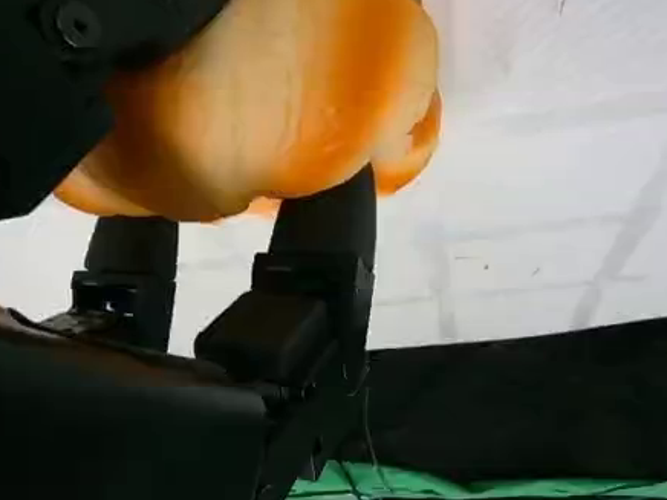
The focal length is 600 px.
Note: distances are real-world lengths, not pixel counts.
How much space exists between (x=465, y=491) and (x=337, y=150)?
720 millimetres

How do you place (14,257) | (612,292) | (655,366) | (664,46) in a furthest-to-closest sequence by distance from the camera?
(655,366) → (612,292) → (14,257) → (664,46)

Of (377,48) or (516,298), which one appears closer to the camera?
(377,48)

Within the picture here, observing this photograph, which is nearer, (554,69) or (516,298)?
(554,69)

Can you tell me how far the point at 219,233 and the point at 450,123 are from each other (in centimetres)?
12.0

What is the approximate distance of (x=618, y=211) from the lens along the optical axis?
26.4cm

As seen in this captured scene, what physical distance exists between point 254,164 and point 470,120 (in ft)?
0.34

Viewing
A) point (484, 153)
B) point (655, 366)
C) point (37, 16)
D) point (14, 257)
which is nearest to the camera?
point (37, 16)

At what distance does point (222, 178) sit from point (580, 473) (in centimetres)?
73.2

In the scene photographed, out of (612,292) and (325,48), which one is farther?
(612,292)

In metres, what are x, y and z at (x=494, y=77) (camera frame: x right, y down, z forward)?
(0.046, -0.049, 0.175)

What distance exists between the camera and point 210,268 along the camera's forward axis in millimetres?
308

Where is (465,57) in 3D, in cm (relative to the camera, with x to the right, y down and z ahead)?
(3.6, -5.3, 16.7)

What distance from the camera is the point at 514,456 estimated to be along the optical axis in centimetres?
73.2

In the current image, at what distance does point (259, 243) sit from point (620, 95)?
158 mm

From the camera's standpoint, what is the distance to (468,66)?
6.70 inches

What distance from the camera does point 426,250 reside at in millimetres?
297

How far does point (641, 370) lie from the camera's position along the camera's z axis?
71.4 cm

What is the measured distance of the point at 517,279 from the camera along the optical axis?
33.9 centimetres

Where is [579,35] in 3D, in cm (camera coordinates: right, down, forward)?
(6.3, -5.6, 16.1)

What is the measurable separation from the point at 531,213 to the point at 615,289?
0.440 feet

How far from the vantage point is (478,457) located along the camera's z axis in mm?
739

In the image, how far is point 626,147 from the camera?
8.48 inches
